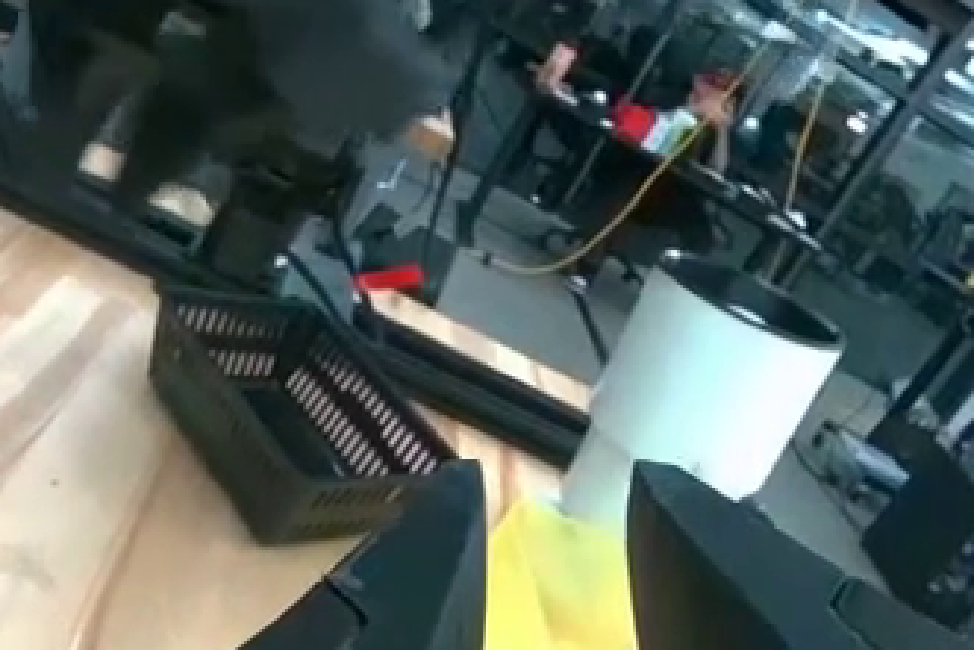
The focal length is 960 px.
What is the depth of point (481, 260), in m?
3.88
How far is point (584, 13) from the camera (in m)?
4.07
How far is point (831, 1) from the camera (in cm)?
406.2
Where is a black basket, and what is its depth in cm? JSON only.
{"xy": [298, 416], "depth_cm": 54.5}
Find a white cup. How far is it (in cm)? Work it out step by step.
Position in the image: (716, 398)
Edge pixels: (603, 365), (781, 450)
Apparent span = sqrt((781 - 603)**2 + (450 - 365)**2) = 197 px
True span ~ 10.0 cm
Depth = focal length * true span / apparent span = 960 * 10.0 / 197 = 48.7 cm
